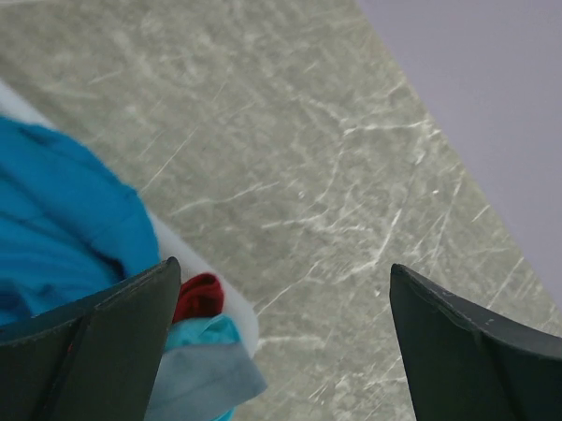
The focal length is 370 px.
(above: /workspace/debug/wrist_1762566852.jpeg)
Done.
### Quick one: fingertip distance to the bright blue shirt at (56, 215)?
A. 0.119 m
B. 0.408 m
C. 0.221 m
A

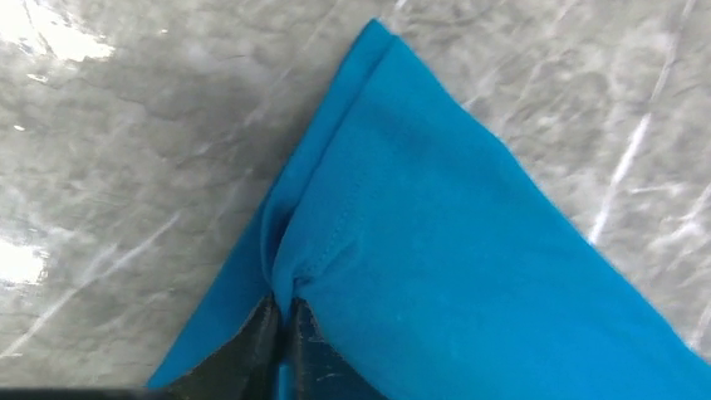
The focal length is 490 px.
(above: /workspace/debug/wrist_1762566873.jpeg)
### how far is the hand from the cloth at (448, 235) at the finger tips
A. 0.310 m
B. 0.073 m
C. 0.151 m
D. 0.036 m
B

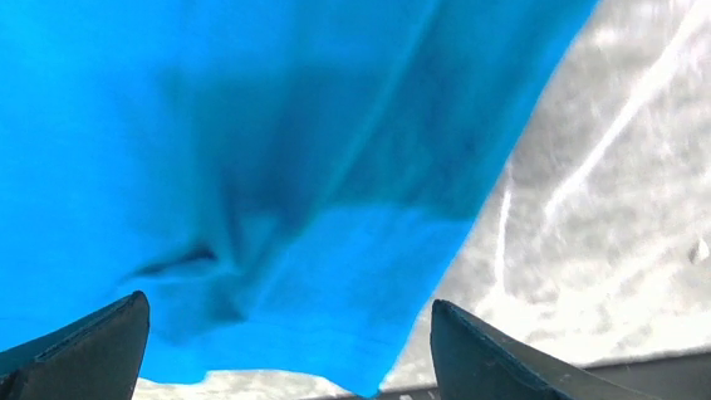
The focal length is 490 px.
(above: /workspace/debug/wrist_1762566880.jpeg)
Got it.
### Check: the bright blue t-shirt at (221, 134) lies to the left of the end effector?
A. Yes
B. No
A

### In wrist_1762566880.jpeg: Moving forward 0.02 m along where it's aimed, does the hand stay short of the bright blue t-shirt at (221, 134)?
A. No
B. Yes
B

